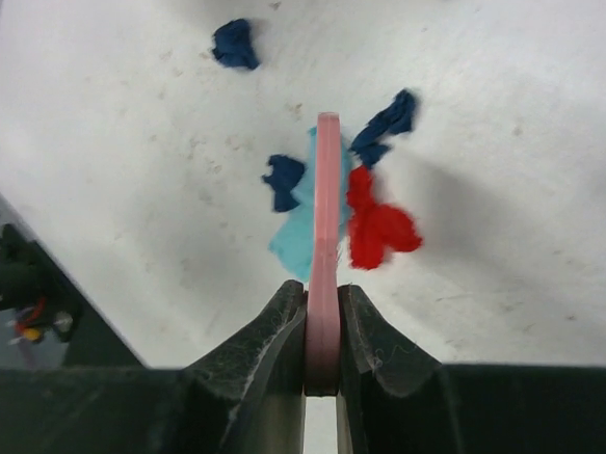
Question: From where the camera sits, does pixel (179, 279) lie nearer than the pink hand brush at (326, 193)?
A. No B. Yes
Answer: A

Question: What is the depth value of pixel (200, 296)?
A. 19.2 inches B. 28.6 inches
Answer: A

Question: What's the range from the camera to pixel (356, 72)?
A. 14.4 inches B. 31.4 inches
Answer: A

Question: Work out how far pixel (73, 206) is from the camera's viewpoint.
A. 11.8 inches B. 5.9 inches C. 23.7 inches
Answer: C

Question: How far is pixel (292, 363) from where the picture was taken?
A. 6.9 inches B. 12.9 inches C. 3.7 inches
Answer: C

Question: Please determine how far apart pixel (200, 296) and the pink hand brush at (326, 193) are.
A. 13.4 inches B. 6.6 inches
Answer: A

